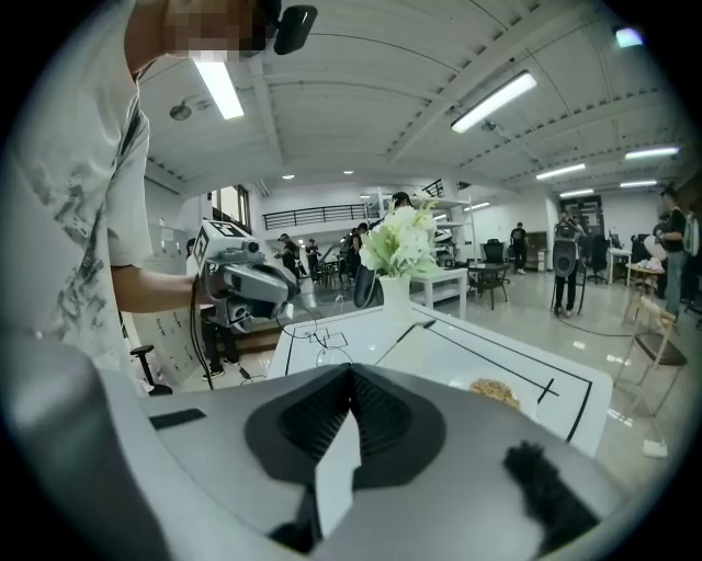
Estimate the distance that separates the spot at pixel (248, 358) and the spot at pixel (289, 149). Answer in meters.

Approximately 3.22 meters.

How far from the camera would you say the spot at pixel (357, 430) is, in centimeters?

I'd say 21 centimeters.

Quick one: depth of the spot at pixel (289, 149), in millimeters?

About 2134 millimeters from the camera.

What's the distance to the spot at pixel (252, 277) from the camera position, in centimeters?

The spot at pixel (252, 277) sits about 19 centimeters away.

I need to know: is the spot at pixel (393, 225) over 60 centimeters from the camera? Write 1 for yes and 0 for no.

0

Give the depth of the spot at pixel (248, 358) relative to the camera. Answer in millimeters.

1891 millimeters or so.

